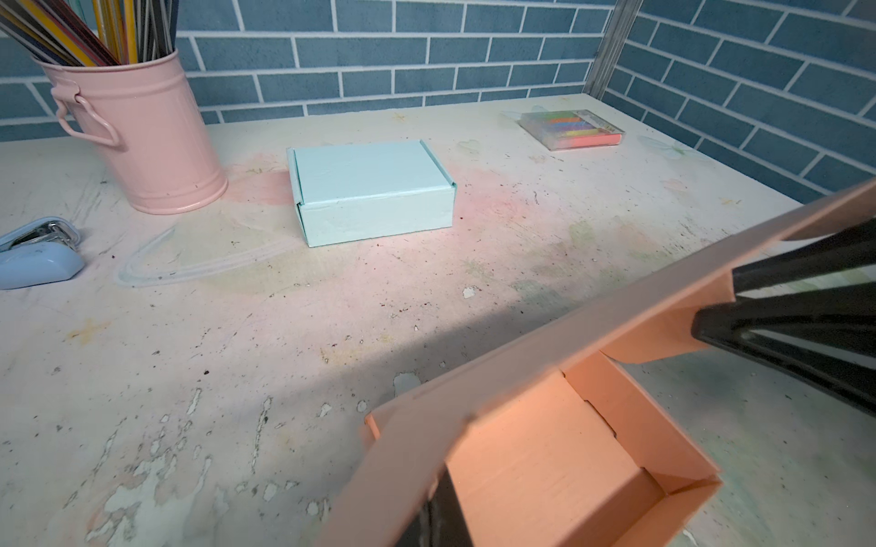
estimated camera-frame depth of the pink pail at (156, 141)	10.7 inches
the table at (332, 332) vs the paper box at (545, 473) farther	the table
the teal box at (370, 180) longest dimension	6.1 inches
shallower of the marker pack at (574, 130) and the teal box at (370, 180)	the teal box
